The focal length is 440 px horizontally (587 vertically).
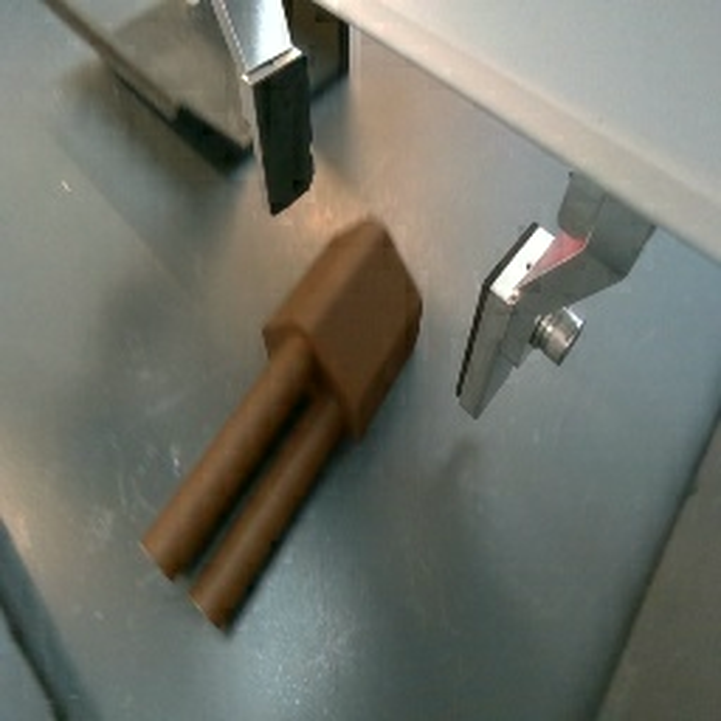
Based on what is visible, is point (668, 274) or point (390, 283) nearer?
point (390, 283)

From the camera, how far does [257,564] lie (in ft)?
0.419

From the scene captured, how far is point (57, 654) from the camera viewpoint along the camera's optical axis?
12.7cm

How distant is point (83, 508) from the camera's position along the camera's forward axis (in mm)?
145

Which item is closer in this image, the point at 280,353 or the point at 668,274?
the point at 280,353

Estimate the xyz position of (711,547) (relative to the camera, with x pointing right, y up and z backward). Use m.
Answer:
(0.101, -0.039, -0.122)

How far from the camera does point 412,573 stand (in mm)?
135

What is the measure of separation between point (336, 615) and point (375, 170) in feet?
0.491

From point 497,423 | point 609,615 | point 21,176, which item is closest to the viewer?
point 609,615

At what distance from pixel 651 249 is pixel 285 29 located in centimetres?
16.5

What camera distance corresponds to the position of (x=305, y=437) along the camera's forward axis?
13.7 cm

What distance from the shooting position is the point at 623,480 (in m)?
0.146

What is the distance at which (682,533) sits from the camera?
5.09 inches

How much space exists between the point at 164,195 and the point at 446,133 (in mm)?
139

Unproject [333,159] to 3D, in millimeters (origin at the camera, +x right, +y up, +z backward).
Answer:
(-9, 74, -215)

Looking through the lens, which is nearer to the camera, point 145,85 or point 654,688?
point 654,688

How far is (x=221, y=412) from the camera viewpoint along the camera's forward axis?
15.9 cm

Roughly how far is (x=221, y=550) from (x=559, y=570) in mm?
102

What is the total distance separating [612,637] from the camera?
4.99 inches

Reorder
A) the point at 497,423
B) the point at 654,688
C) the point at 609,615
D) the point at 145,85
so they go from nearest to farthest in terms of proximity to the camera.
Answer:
the point at 654,688, the point at 609,615, the point at 497,423, the point at 145,85

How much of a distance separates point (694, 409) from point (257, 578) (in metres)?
0.158

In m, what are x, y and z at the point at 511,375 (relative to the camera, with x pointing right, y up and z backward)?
(0.059, -0.004, -0.163)

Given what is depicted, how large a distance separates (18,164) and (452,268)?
21.6 cm
